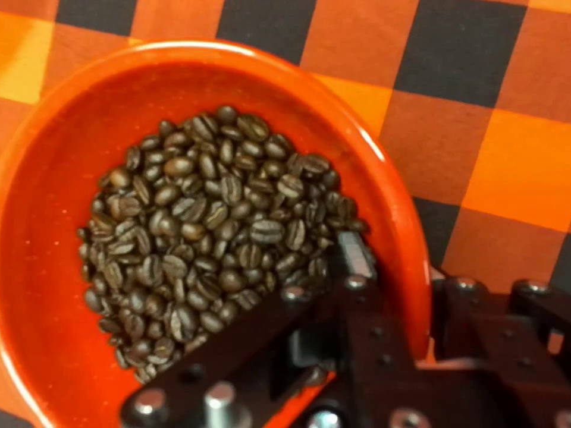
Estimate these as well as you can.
Query: Point (286, 293) and point (543, 127): which one is nearer to the camera? Tell me briefly.
Result: Checking point (286, 293) against point (543, 127), the one with less depth is point (286, 293).
Query: Which object lies further away from the lens, point (229, 127) or point (439, 282)? Tell me briefly.
Result: Of the pair point (229, 127) and point (439, 282), the one farther out is point (229, 127).
Query: How far back from the lens is the red bowl at (36, 238)? Give it in mm. Tell me briefly.
Result: The red bowl at (36, 238) lies at roughly 179 mm from the camera.
Query: I'd like the distance from the camera to point (257, 256). Give it in mm. Tell me briefly.
Result: From where the picture was taken, point (257, 256) is about 175 mm away.
Query: distance camera point (542, 107)
Give it in mm. Tell me briefly.
Result: Measured from the camera, point (542, 107) is 172 mm away.
